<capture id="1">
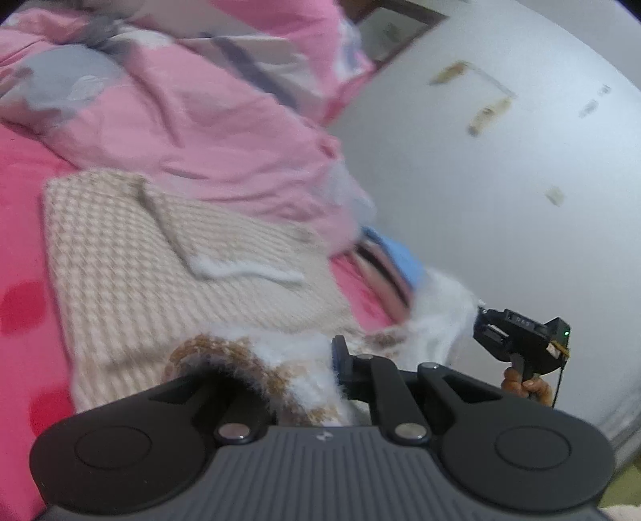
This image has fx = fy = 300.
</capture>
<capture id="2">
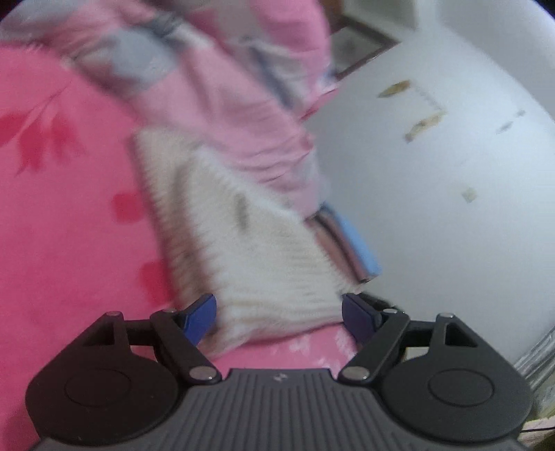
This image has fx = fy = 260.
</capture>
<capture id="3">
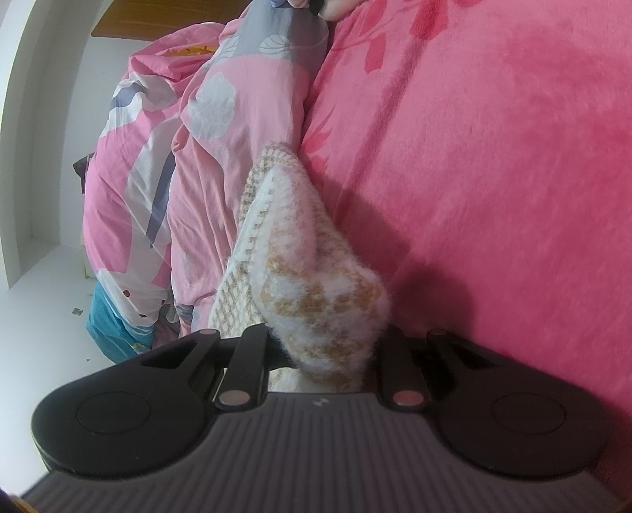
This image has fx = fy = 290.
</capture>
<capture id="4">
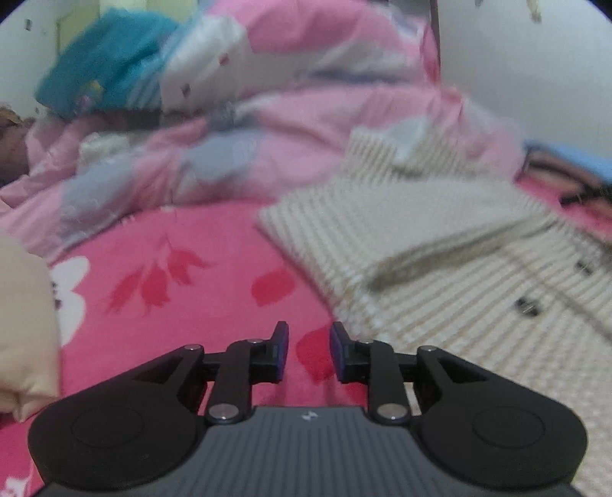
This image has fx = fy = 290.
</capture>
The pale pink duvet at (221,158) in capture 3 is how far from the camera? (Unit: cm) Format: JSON {"value_cm": 40.6}
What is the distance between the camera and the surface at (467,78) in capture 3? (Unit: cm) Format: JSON {"value_cm": 10.8}
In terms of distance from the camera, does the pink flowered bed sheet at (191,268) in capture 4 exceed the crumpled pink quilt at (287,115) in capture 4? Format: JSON {"value": false}
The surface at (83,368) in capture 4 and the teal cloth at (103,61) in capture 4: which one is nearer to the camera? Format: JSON {"value": "surface at (83,368) in capture 4"}
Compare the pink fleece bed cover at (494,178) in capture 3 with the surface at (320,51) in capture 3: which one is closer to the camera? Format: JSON {"value": "pink fleece bed cover at (494,178) in capture 3"}
